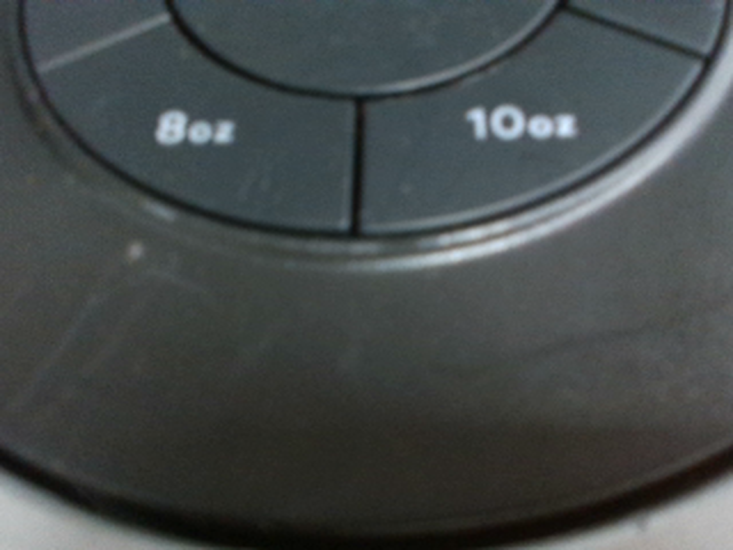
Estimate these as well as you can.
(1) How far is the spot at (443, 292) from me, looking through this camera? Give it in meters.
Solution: About 0.051 meters
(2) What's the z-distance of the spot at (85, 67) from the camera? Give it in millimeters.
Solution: About 62 millimeters
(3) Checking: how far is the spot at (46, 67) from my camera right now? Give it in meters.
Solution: About 0.062 meters
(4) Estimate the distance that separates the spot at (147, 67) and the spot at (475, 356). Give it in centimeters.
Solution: About 3.8 centimeters
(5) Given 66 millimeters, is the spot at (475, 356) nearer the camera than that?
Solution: Yep
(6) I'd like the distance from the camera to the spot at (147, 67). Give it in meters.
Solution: About 0.062 meters
